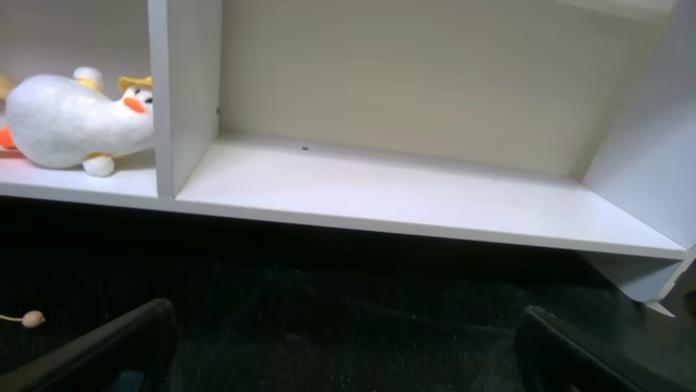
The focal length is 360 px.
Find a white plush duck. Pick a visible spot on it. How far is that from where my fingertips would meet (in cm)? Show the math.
Where the fingertips would meet: at (347, 309), depth ≈ 9.9 cm
White plush duck: at (73, 129), depth ≈ 27.7 cm
Ahead = object depth - fingertip depth = 27.7 - 9.9 = 17.8 cm
Right of the fingertips ≈ -21.5 cm
Down from the fingertips ≈ -8.6 cm
Straight-line distance = √(ahead² + right² + down²) = √(17.8² + (-21.5)² + (-8.6)²) = 29.2 cm
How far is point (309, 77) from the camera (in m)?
0.450
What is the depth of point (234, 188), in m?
0.323
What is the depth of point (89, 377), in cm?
6.5
